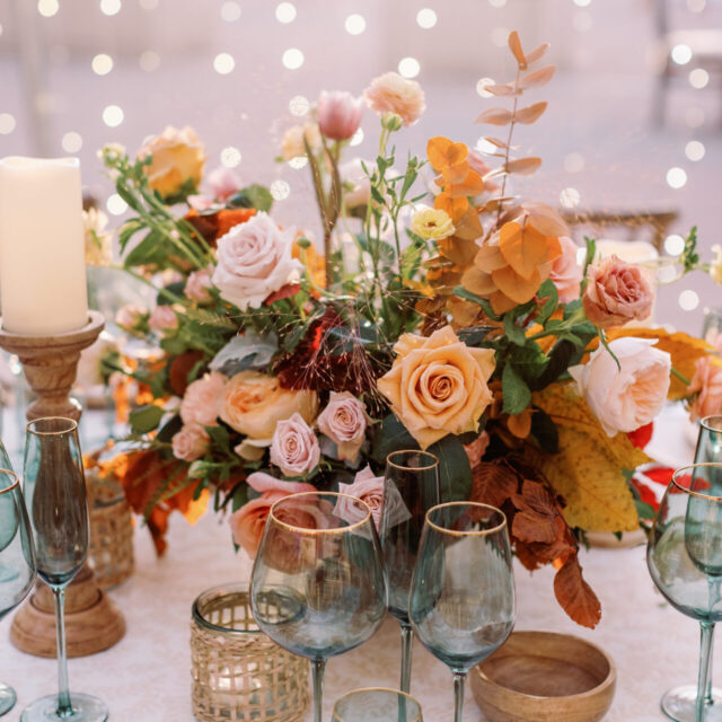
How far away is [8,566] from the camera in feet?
2.61

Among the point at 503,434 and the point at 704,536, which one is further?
the point at 503,434

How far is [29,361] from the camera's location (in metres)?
1.01

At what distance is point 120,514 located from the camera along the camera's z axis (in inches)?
44.9

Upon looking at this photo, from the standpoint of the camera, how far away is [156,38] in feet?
14.4

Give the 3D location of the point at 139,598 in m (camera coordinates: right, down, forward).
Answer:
(-0.25, 0.27, 1.11)

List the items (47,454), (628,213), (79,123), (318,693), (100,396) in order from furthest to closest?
(79,123), (100,396), (628,213), (47,454), (318,693)

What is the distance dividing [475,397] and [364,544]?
229mm

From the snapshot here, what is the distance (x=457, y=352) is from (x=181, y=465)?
404mm

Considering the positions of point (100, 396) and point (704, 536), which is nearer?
point (704, 536)

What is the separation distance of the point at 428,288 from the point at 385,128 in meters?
0.17

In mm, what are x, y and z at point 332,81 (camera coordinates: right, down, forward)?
(-63, -608, 2133)

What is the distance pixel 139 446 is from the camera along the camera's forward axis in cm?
117

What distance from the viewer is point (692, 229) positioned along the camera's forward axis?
1050 millimetres

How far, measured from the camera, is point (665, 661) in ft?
3.30

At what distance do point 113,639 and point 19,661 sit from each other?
94 millimetres

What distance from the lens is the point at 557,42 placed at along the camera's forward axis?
5883 mm

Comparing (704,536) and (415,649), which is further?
(415,649)

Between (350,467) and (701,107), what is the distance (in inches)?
258

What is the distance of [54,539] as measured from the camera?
880mm

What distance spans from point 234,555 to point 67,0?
345 cm

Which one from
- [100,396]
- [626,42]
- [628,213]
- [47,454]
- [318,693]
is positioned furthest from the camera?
[626,42]

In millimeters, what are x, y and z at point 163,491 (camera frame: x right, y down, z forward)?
(-226, 149, 1118)
